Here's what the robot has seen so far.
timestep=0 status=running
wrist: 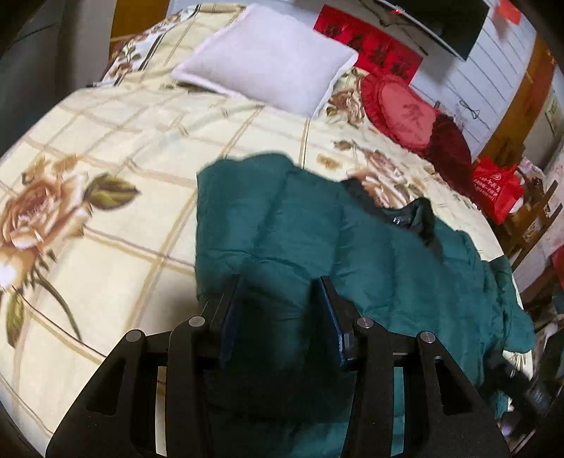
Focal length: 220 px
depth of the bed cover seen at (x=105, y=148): 0.214 meters
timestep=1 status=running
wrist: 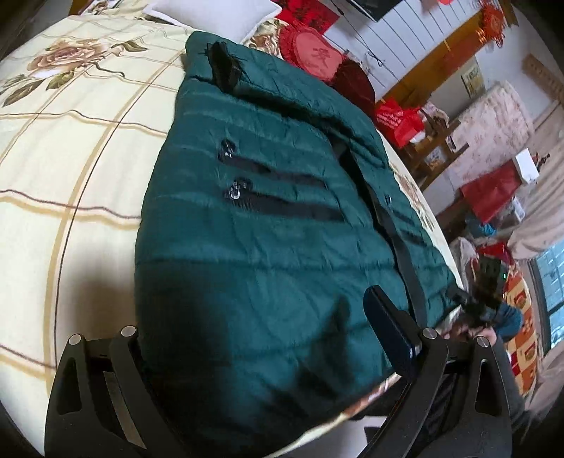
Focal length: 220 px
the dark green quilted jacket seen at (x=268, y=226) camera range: 0.156 meters
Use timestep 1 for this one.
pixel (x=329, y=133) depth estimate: 0.305 meters
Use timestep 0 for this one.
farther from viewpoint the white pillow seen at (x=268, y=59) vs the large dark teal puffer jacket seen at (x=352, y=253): The white pillow
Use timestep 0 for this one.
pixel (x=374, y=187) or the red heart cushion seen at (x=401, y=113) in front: Pixel (x=374, y=187)
